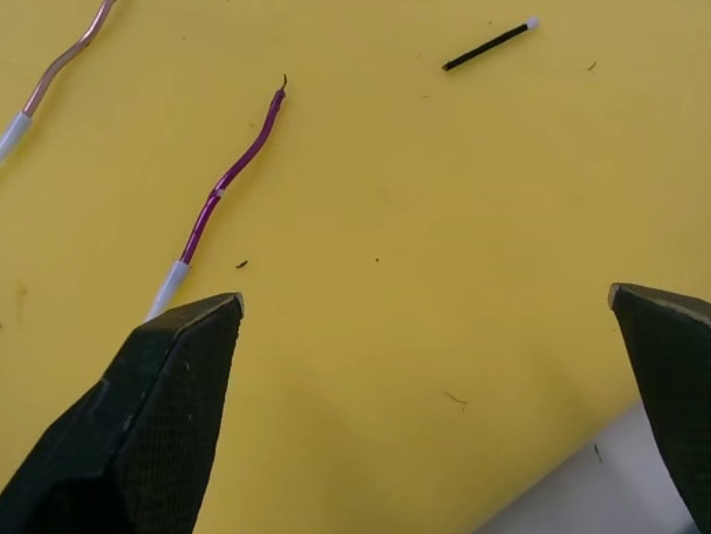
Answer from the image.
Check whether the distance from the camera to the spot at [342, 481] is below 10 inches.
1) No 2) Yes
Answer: 2) Yes
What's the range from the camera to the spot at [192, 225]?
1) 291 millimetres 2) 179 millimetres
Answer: 2) 179 millimetres
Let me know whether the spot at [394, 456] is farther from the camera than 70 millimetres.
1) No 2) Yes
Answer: 2) Yes
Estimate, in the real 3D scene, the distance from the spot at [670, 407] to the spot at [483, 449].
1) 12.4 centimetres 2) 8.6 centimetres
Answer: 2) 8.6 centimetres
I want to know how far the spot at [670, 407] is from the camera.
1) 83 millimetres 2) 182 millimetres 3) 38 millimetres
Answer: 1) 83 millimetres
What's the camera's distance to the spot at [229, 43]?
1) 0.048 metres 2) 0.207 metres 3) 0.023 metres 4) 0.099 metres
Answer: 2) 0.207 metres
